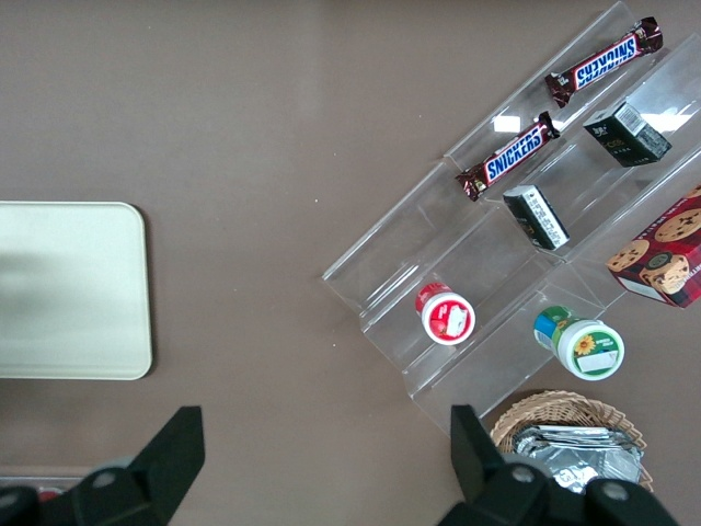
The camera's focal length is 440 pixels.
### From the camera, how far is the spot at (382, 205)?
It's roughly 0.599 m from the lens.

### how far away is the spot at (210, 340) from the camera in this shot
Roughly 0.633 m from the viewpoint.

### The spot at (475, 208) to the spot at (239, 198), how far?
Looks like 0.326 m.

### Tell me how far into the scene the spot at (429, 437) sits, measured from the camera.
The depth is 0.648 m.

